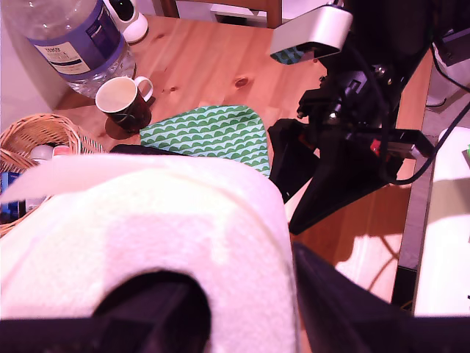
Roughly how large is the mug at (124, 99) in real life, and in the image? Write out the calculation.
Actual size ≈ 9.9 cm
Edges: (124, 76), (124, 129)
Size in pixels = 129 - 76 = 53 px
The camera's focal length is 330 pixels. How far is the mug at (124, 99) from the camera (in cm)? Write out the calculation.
Distance from the camera = focal length * actual size / size in pixels = 330 * 9.9 / 53 = 61.6 cm
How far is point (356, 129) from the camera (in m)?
0.250
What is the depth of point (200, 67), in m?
0.719
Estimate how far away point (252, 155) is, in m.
0.581
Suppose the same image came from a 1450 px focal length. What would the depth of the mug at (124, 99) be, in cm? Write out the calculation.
Distance from the camera = focal length * actual size / size in pixels = 1450 * 9.9 / 53 = 270.8 cm
